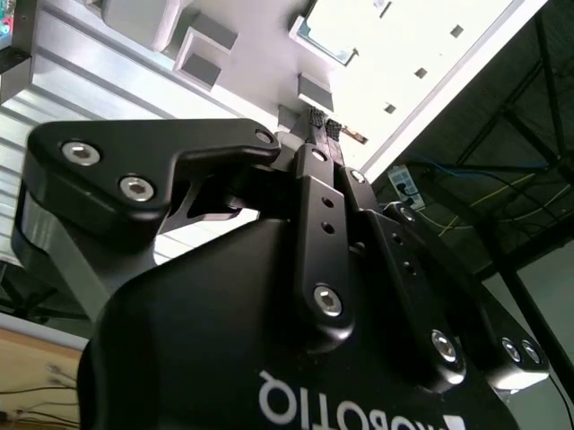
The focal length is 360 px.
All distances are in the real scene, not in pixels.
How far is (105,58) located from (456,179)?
1.291 meters

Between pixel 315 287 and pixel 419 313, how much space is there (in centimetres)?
2.8

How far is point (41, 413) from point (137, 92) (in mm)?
1313

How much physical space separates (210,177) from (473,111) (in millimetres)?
1274

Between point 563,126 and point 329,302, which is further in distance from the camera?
point 563,126

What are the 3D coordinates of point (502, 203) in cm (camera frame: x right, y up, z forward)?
(86.1, 4.0, 139.5)

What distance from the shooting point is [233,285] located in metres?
0.073

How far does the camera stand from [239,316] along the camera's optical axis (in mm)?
68

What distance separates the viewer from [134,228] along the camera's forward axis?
72mm

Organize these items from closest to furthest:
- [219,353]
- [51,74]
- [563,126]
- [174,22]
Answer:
[219,353]
[174,22]
[51,74]
[563,126]

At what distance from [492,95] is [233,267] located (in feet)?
4.288

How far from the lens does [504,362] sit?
0.092m

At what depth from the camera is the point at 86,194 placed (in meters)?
0.069

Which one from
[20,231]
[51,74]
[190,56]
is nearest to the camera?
[20,231]

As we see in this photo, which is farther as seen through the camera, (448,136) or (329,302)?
(448,136)

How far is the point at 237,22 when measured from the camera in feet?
0.922

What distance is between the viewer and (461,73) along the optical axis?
0.308 meters

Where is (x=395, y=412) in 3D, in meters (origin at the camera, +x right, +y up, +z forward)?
(0.021, -0.038, 0.068)

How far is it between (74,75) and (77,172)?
1.024 feet

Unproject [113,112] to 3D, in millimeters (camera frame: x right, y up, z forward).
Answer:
(-166, 98, 341)

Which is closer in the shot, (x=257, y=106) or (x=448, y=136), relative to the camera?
(x=257, y=106)

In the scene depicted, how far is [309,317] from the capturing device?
0.220 feet

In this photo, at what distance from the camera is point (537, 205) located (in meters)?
1.391
